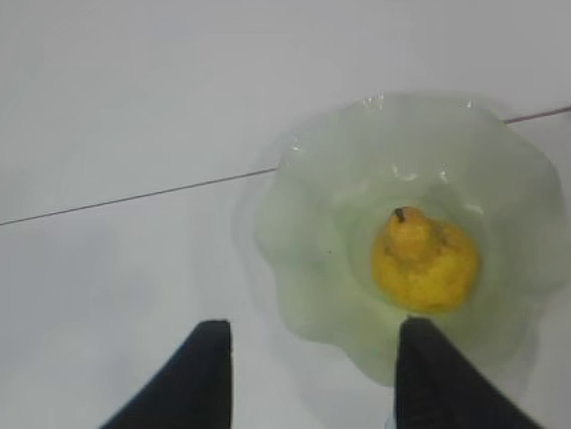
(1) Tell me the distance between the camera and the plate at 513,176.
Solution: 48 cm.
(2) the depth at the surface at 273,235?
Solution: 48 cm.
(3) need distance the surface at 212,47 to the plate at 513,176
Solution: 31 cm.
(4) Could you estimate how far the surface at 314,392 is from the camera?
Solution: 47 cm.
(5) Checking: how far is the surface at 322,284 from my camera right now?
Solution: 49 cm.
